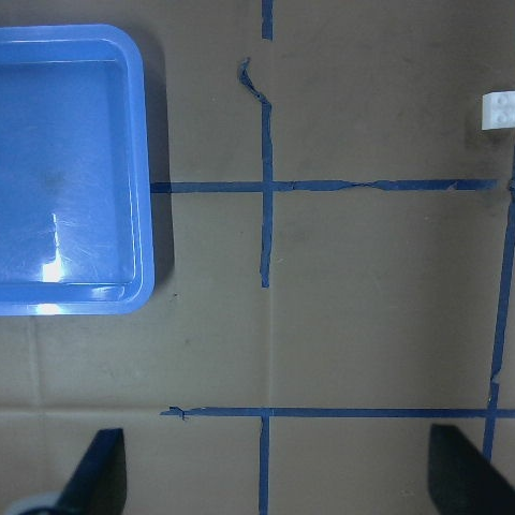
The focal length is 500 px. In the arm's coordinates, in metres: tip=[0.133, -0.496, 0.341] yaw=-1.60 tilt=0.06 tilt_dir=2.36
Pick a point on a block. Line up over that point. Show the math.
Block: at (503, 106)
Spot straight below the gripper: (264, 268)
Gap right in the image ≈ 0.216 m
Gap up in the image ≈ 0.148 m
Image right, in the arm's axes = (cos(yaw), sin(yaw)) = (cos(-1.60), sin(-1.60)) = (-0.029, -1.000)
Image up, in the arm's axes = (-sin(yaw), cos(yaw)) = (1.000, -0.029)
Move = gap right · image right + gap up · image up = 0.216 · (-0.029, -1.000) + 0.148 · (1.000, -0.029) = (0.142, -0.220) m
Target = tip + move = (0.133, -0.496) + (0.142, -0.220) = (0.275, -0.716) m
Distance to move = √(0.142² + (-0.220)²) = 0.262 m
Lined up to begin with (within 0.02 m)? 0.262 ≥ 0.02, so no
